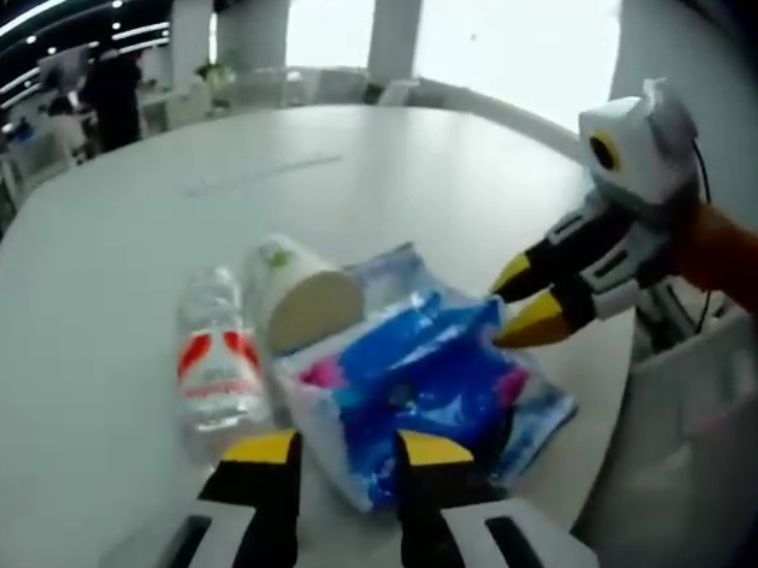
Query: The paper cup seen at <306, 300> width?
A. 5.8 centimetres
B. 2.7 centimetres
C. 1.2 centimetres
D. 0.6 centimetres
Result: A
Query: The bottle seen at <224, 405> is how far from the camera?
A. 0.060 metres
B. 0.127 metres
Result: B
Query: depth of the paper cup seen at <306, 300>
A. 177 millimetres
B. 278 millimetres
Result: A
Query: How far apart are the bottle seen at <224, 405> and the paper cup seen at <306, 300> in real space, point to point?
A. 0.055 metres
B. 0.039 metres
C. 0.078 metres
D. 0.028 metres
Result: C
